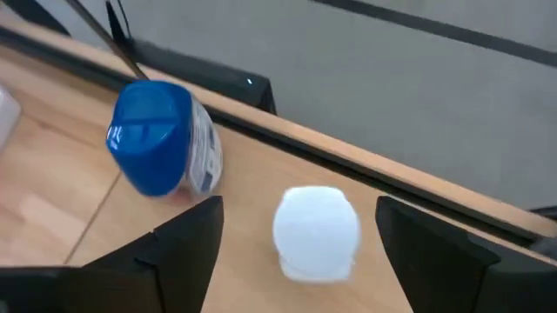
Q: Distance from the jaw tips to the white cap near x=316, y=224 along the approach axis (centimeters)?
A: Approx. 1.6cm
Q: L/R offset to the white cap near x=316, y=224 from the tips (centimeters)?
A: 0.8cm right
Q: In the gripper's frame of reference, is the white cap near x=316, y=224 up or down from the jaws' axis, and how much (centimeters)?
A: 1.9cm down
